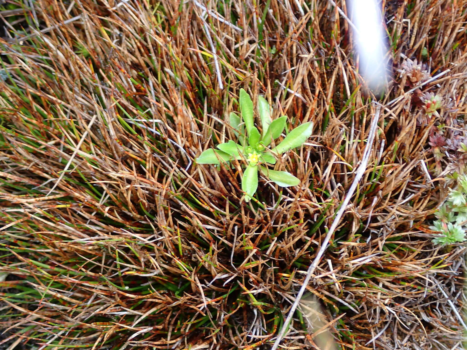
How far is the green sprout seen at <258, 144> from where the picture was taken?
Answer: 193 millimeters.
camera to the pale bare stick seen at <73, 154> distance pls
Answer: 198 millimeters.
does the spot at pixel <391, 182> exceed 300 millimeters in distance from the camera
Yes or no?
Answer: No.
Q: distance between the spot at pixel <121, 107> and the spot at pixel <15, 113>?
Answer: 52 millimeters.
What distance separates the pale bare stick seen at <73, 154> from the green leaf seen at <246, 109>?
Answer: 77 millimeters.
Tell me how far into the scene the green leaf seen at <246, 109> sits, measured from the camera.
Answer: 192 millimeters.
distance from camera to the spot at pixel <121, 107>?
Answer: 201 millimeters.
